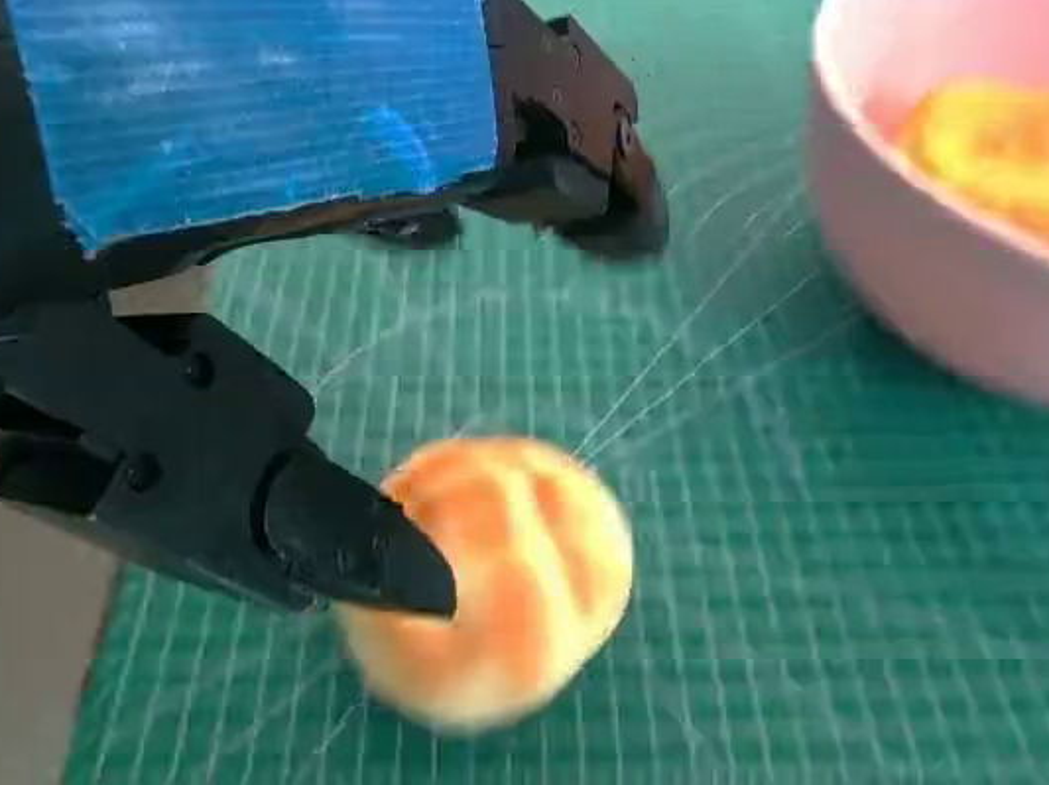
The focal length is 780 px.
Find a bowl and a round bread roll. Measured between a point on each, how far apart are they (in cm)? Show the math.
Bowl: at (1028, 6), depth ≈ 29.6 cm
Round bread roll: at (534, 538), depth ≈ 18.9 cm
Gap in the image plane ≈ 26.2 cm
Depth gap = 29.6 - 18.9 = 10.7 cm
Distance = √(gap in the image plane² + depth gap²) = √(26.2² + 10.7²) = 28.3 cm
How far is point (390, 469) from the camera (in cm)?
25.3
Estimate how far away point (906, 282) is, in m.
0.228
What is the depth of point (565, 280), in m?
0.306
